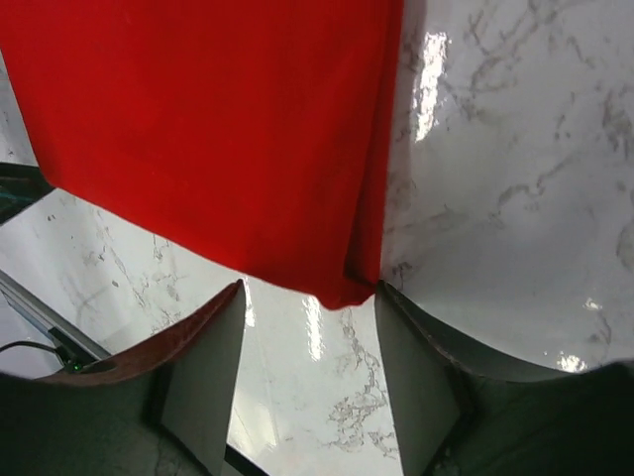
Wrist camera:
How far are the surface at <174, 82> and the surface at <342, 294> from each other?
Roughly 4.1 inches in a straight line.

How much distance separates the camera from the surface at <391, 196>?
The surface at <391, 196> sits about 5.1 inches away.

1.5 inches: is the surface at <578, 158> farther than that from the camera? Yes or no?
yes

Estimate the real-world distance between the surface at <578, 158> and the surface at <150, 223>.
Around 7.5 inches.

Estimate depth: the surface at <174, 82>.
It's about 5.9 inches away.

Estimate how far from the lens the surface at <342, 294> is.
Its depth is about 6.0 inches.

